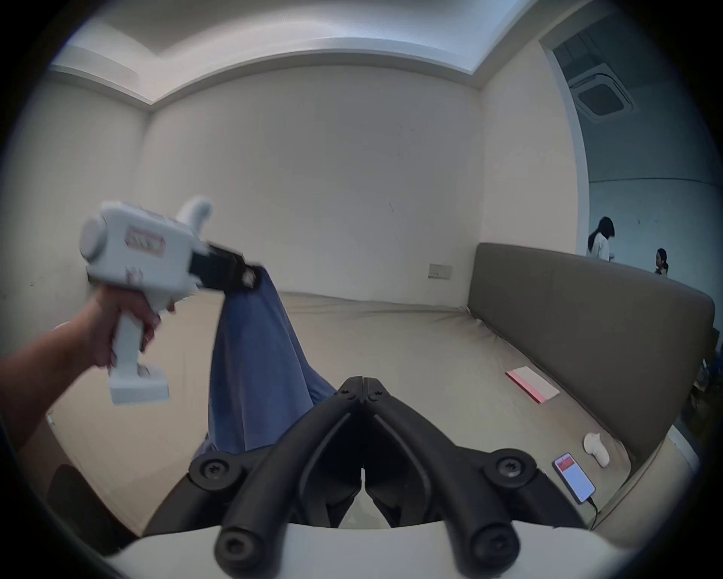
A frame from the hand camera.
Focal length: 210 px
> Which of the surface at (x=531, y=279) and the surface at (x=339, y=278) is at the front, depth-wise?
surface at (x=531, y=279)
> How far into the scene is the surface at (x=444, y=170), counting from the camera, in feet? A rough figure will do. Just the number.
4
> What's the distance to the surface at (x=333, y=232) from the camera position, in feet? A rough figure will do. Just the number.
5
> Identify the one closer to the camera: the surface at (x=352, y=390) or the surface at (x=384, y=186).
surface at (x=352, y=390)
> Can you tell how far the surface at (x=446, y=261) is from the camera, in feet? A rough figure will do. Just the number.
5
